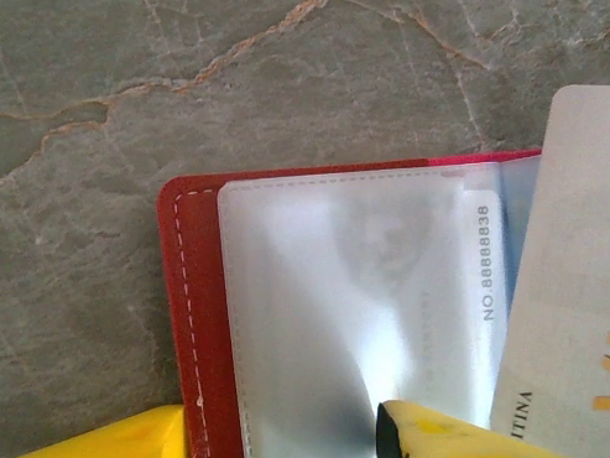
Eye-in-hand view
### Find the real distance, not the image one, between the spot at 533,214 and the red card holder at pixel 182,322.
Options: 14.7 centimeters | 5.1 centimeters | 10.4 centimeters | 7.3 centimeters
7.3 centimeters

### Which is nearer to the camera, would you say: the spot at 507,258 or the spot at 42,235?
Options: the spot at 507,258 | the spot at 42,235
the spot at 42,235

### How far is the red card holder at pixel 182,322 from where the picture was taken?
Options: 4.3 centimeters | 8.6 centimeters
8.6 centimeters

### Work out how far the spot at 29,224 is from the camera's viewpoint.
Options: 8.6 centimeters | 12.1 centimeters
8.6 centimeters

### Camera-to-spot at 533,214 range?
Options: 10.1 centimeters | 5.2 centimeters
10.1 centimeters

